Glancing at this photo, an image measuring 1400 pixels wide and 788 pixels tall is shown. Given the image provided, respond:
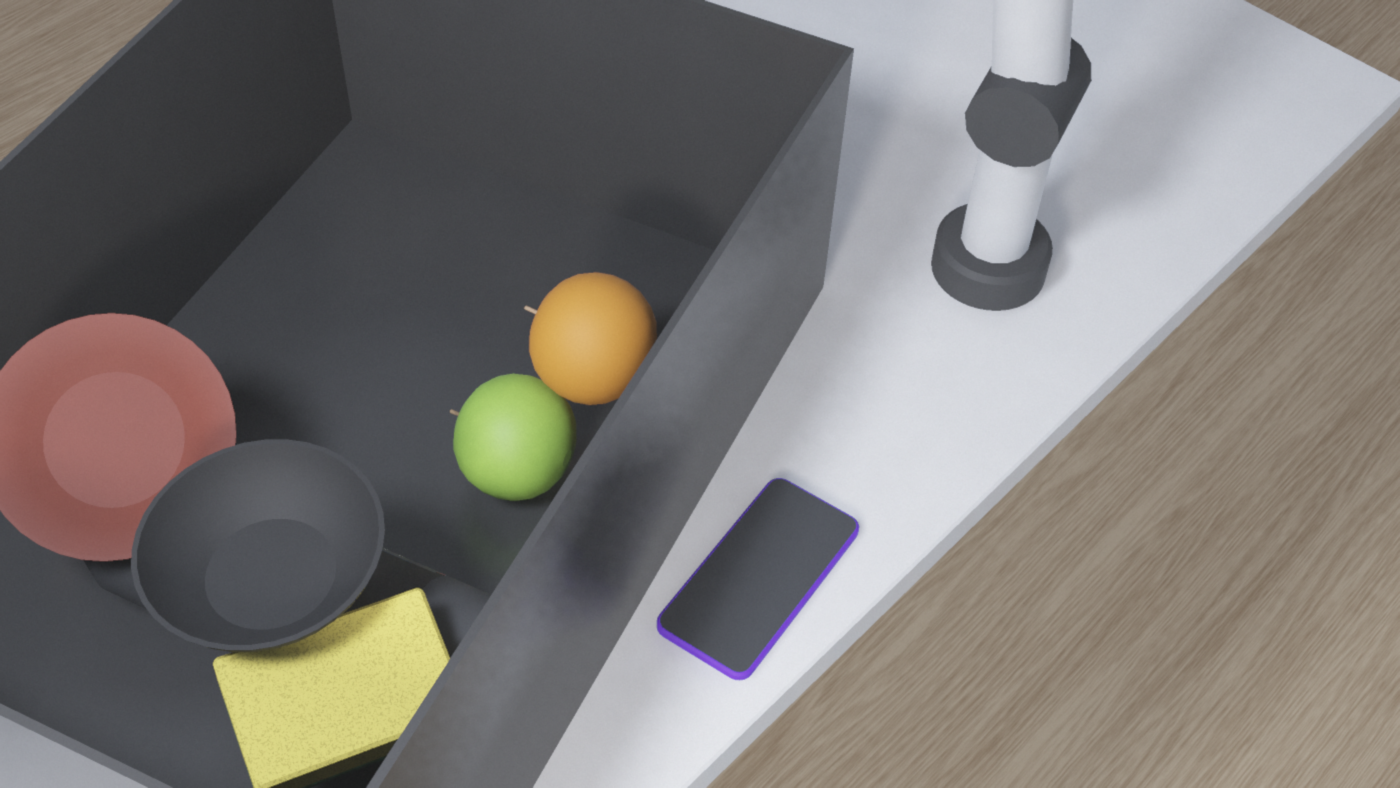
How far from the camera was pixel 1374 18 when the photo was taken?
2.893 meters

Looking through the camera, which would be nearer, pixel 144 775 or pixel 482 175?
pixel 144 775

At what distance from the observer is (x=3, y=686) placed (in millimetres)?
1011

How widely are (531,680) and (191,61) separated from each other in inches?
19.05

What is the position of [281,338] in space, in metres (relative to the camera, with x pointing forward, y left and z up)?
(1.188, 0.290, 0.039)

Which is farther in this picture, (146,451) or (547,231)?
(547,231)

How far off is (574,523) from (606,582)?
0.108m

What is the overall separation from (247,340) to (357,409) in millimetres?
102

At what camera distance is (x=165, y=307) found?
118.2 cm

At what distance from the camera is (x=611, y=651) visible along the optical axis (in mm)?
1042

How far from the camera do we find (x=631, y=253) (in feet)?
4.098

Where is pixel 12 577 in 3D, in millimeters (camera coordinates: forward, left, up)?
(1059, 425, -114)

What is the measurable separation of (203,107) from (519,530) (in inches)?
13.96

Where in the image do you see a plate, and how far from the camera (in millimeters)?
(103, 429), 990 millimeters

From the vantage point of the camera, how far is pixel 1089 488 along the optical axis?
7.392 ft

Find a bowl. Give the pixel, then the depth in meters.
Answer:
[258, 545], 0.938 meters

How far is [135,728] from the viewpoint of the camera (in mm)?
997

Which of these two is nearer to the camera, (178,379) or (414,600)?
(414,600)

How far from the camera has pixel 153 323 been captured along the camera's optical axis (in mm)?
986
